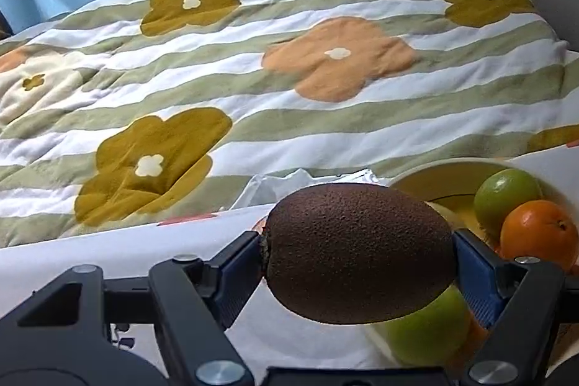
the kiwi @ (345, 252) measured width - 2.3 inches
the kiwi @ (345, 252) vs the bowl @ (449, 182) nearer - the kiwi
